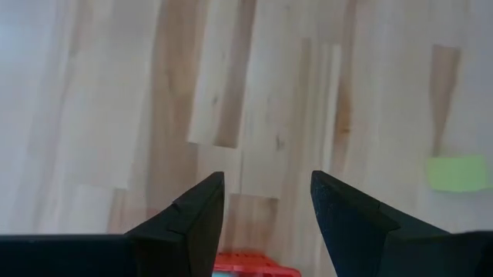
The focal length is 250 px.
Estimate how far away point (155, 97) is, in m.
0.222
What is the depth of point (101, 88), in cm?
21.8
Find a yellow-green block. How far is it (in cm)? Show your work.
Pixel: (457, 173)
Opposite edges: (459, 156), (460, 192)
Apparent size = sqrt((460 - 459)**2 + (192 - 156)**2) = 36 px
Actual size ~ 3.0 cm
Distance = focal length * actual size / apparent size = 250 * 3.0 / 36 = 20.8 cm
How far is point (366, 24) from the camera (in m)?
0.246
